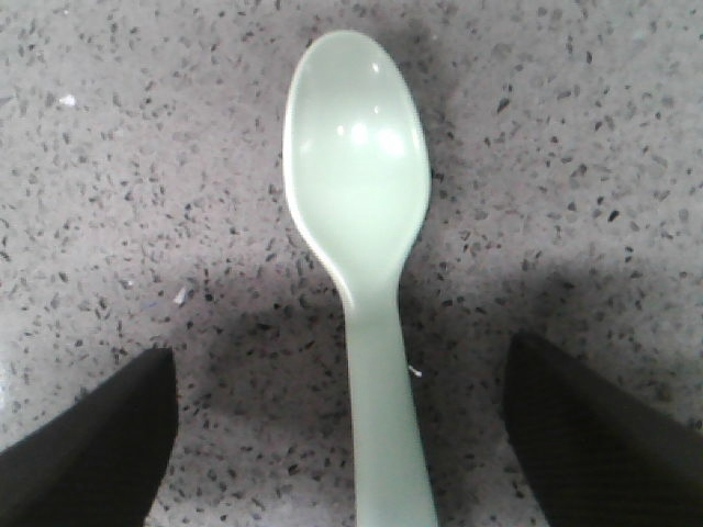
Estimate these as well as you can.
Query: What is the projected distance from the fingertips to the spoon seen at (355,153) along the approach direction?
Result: 2.6 centimeters
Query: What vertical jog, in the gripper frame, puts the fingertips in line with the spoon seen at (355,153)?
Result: up: 4.4 centimeters
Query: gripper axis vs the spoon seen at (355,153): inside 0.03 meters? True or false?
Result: false
